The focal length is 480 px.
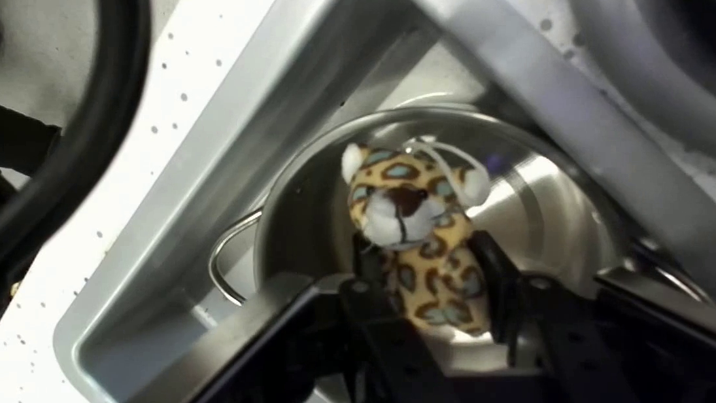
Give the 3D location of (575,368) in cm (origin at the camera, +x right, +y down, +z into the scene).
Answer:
(3.7, 2.9, 8.2)

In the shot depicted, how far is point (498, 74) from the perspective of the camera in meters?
0.123

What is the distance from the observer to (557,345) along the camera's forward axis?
3.48 inches

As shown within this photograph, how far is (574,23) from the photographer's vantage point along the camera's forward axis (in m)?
0.118

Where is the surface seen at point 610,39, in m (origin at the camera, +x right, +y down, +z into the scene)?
(0.058, -0.037, 0.113)

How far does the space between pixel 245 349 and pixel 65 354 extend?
0.181 metres

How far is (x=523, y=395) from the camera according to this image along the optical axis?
3.29 inches

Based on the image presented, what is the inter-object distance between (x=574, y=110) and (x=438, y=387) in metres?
0.079

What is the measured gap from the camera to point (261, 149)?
6.85 inches

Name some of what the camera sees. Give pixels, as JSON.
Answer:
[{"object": "white muzzle", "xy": [411, 212]}]

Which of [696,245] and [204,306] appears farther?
[204,306]

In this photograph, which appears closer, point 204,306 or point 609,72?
point 609,72

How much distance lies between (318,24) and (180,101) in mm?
58

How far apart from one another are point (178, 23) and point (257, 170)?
6.0cm

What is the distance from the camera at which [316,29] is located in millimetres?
133

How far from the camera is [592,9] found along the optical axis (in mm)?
112

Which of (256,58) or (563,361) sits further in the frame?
(256,58)

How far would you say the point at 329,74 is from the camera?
16.2cm
